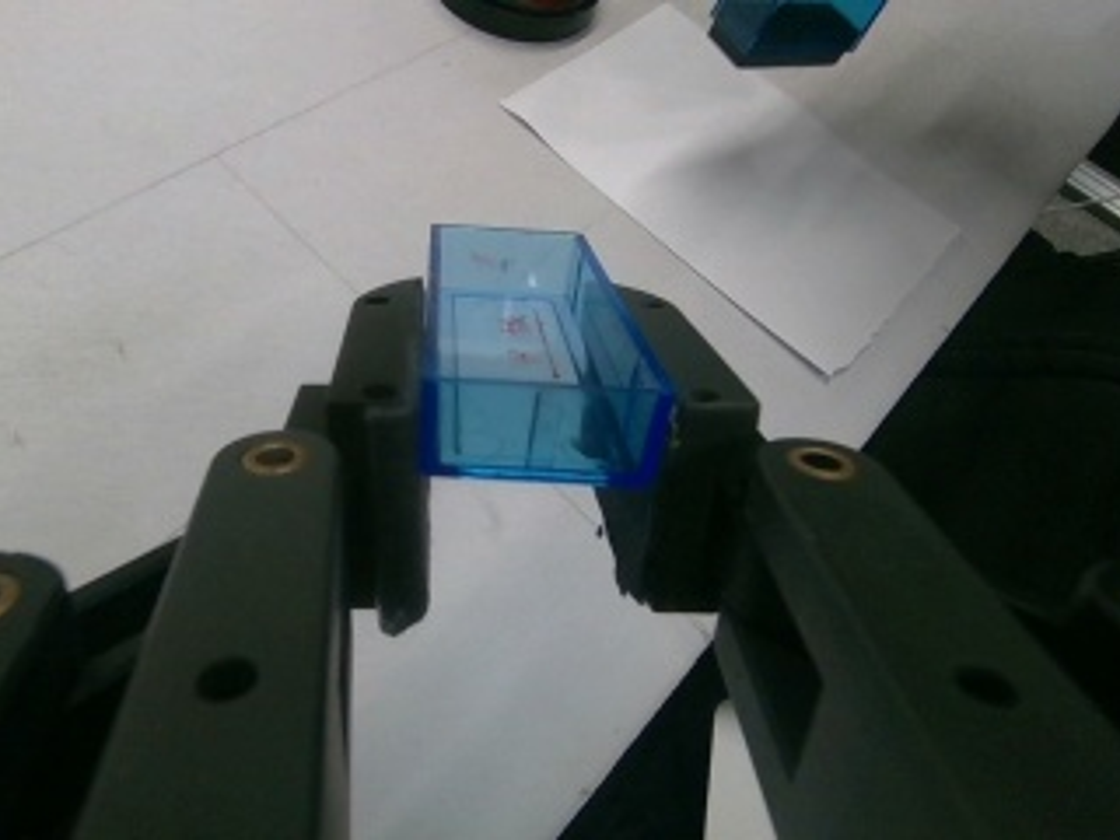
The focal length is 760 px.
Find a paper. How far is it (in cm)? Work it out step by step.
Pixel: (813, 239)
Opposite edges: (586, 54), (898, 307)
Apparent span = √((898 − 586)² + (307 − 54)²) = 402 px
Actual span ≈ 14.8 cm
Depth = focal length × actual span ÷ apparent span = 760 × 14.8 ÷ 402 = 28.0 cm
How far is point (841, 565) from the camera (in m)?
0.065
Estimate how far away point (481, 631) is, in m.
0.180
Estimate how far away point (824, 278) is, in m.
0.259
